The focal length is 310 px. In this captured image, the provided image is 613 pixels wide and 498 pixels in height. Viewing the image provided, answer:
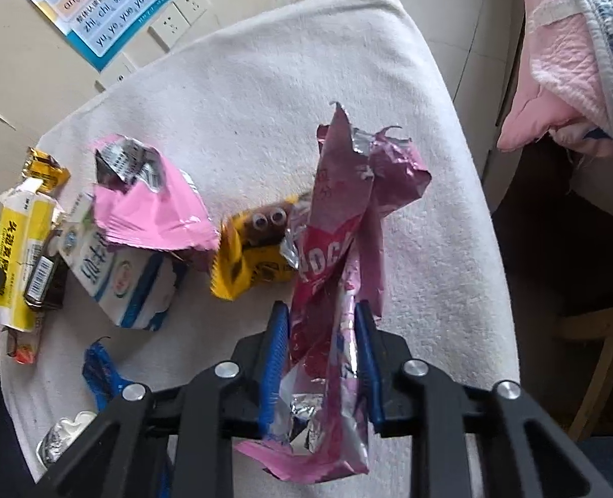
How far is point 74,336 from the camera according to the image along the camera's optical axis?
208mm

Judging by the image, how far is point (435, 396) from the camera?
64 millimetres

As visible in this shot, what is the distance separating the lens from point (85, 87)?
456 millimetres

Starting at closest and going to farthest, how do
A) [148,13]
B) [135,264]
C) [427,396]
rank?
[427,396], [135,264], [148,13]

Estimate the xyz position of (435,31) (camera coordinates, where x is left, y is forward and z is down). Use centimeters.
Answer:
(-40.1, 74.3, -68.4)

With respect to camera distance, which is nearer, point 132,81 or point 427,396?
point 427,396

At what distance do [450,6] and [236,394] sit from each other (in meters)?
1.234

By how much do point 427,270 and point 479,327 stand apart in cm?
4.0

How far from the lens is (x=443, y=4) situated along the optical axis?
0.772m

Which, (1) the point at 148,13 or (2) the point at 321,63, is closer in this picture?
(2) the point at 321,63

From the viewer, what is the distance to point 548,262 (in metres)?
0.308

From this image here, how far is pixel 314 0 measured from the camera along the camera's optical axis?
23.5 cm

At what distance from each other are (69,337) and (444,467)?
29.2cm

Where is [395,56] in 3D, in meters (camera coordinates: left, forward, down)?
(-0.066, 0.193, -0.143)

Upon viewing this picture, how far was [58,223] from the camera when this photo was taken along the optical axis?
202 millimetres

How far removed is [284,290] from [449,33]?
100.1 centimetres

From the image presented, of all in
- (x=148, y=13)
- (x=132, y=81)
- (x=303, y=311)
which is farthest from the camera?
(x=148, y=13)

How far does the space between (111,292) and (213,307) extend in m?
0.064

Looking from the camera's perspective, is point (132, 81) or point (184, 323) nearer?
point (184, 323)

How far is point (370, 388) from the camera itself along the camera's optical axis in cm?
7.7

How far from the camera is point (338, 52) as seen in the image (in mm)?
208

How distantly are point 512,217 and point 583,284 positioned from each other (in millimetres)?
241

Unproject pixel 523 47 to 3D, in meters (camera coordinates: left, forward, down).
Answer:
(-0.264, 0.250, -0.244)
